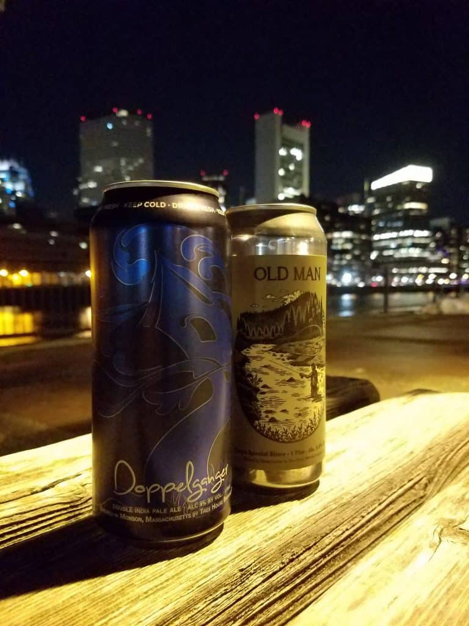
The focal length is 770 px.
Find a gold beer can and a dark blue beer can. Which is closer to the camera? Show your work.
Gold beer can: pixel (279, 346), depth ≈ 40.5 cm
Dark blue beer can: pixel (160, 360), depth ≈ 34.8 cm
Depths: 34.8 < 40.5
Closer: dark blue beer can
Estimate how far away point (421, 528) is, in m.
0.393
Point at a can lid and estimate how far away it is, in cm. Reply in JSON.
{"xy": [162, 184], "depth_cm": 35.5}
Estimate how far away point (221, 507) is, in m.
0.368
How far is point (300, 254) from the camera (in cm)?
41.1
